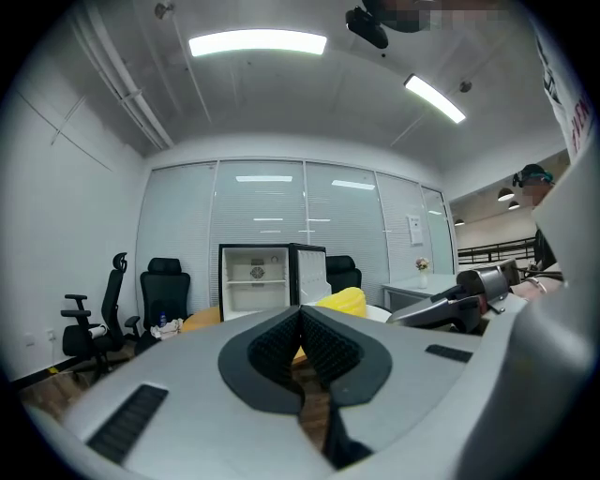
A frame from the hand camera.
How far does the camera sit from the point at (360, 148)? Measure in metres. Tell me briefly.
1.96 meters or so.

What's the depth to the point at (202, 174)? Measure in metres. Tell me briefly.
About 1.44 meters from the camera.

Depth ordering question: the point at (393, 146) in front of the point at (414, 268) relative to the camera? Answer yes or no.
No

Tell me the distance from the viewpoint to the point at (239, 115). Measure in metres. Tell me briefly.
Looks like 1.65 meters.

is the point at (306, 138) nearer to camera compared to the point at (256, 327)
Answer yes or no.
No

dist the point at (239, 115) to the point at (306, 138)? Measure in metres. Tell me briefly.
About 1.10 meters, straight-line.

